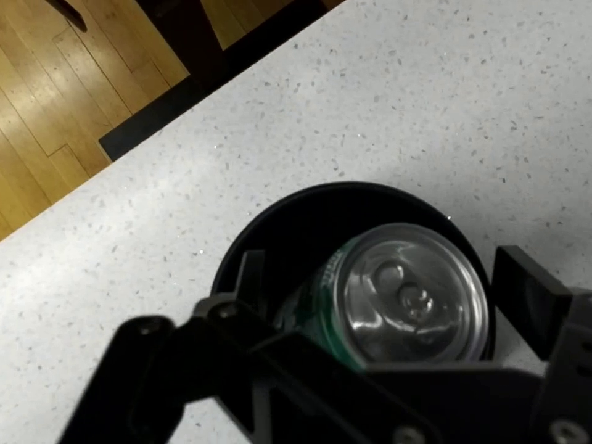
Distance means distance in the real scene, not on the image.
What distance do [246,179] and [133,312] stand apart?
3.87 inches

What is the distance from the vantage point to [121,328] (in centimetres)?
11.0

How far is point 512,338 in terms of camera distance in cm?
25.2

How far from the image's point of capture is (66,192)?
1130mm

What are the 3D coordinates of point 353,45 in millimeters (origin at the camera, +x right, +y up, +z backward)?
(33, 101, -259)

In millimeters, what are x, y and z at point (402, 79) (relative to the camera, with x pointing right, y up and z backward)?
(61, 81, -259)

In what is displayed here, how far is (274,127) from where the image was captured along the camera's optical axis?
25.7 cm

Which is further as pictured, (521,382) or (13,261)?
(13,261)

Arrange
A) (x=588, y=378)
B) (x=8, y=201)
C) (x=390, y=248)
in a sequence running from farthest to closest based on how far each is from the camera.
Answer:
(x=8, y=201) → (x=390, y=248) → (x=588, y=378)

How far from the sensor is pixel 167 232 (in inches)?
10.03

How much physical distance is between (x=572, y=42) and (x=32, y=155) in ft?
3.896

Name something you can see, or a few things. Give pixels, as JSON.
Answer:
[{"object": "silver lid", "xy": [412, 292]}]

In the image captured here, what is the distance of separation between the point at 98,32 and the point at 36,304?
41.93 inches

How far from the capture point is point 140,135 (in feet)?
3.455

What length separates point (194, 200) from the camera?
10.06 inches

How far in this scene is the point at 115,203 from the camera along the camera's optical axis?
0.253 meters

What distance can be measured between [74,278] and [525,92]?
0.905ft

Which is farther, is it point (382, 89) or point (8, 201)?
point (8, 201)
